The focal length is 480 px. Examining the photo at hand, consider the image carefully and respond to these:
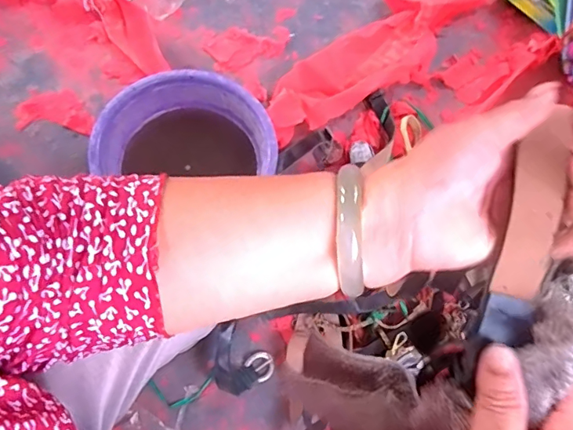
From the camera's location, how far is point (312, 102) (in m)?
0.911

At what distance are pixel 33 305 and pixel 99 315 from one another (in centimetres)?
3.3

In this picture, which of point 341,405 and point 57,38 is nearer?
point 341,405

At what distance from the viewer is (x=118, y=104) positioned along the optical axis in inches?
32.40

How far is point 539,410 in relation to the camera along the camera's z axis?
0.794 feet

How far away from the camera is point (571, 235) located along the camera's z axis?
0.267m

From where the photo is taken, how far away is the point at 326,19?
1025 millimetres

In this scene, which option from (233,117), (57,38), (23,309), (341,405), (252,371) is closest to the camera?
(23,309)

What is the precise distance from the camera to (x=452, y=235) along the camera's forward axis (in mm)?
261

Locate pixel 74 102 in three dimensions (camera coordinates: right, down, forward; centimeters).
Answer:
(-40.5, -21.1, 93.1)

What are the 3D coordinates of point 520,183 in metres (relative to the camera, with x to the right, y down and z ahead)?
(0.130, -0.017, 0.271)

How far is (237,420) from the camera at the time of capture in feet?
2.457

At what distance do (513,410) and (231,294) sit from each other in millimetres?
157

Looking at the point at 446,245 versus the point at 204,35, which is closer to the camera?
the point at 446,245

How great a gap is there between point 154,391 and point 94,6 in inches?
29.29

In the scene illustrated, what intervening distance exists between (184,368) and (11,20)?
0.794m

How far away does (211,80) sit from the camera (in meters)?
0.852

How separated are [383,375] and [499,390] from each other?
0.433 ft

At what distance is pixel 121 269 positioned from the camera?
258mm

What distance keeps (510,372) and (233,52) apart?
873 mm

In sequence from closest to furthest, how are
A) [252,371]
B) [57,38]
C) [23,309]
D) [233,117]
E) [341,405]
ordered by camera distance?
[23,309]
[341,405]
[252,371]
[233,117]
[57,38]

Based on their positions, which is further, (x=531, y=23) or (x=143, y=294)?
(x=531, y=23)

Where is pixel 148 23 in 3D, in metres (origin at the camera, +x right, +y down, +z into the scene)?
(-0.272, -0.372, 0.973)
